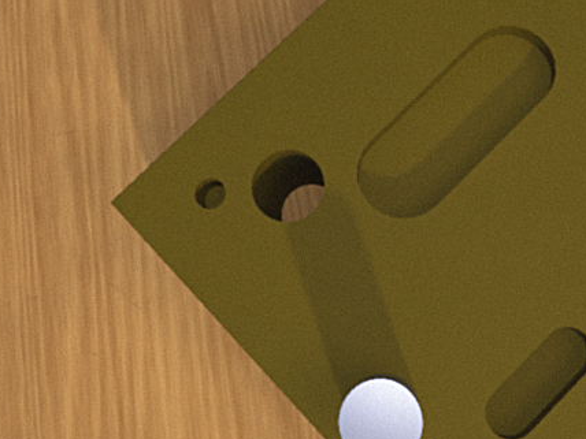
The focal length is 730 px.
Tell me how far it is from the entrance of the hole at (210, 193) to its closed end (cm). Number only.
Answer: 1.6
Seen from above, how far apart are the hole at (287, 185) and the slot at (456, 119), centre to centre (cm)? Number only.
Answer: 7.4
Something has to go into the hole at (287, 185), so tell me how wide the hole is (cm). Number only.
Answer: 3.0
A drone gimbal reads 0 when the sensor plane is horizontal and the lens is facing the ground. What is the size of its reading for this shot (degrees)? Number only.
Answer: 12
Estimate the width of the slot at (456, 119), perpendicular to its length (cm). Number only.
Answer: 3.8
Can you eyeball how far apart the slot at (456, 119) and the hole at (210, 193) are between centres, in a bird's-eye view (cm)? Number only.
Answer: 10.6
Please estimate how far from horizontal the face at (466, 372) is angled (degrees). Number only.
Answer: 0
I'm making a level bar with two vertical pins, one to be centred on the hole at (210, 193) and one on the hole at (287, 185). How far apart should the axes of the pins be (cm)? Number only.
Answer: 3.2
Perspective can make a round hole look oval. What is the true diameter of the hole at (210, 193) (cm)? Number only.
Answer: 1.3
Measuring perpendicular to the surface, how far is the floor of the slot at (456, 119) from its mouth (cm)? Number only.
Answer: 1.0
